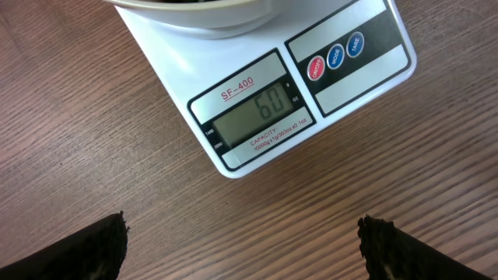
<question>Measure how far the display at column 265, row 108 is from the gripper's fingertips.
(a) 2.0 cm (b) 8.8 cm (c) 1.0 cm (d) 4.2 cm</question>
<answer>b</answer>
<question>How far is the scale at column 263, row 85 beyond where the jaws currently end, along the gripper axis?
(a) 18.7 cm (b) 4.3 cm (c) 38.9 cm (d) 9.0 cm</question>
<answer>d</answer>
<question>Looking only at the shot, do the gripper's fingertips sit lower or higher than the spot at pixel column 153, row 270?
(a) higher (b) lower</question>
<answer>a</answer>
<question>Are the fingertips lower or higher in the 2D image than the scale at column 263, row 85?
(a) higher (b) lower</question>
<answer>b</answer>
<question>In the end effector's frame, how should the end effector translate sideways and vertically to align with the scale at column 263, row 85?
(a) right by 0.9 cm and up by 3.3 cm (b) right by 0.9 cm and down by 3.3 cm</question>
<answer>a</answer>
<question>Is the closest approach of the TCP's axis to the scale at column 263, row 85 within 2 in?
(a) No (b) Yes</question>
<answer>b</answer>
